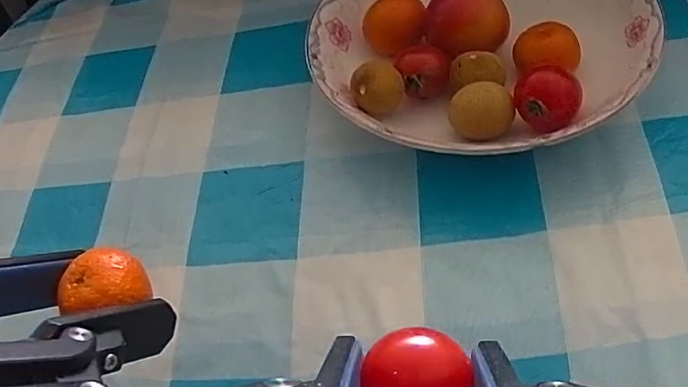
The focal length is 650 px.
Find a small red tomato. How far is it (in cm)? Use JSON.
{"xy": [548, 98], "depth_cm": 27.4}
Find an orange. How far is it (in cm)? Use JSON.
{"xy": [102, 277], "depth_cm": 18.3}
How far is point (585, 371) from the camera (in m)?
0.237
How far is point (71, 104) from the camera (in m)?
0.368
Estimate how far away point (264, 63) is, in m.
0.367
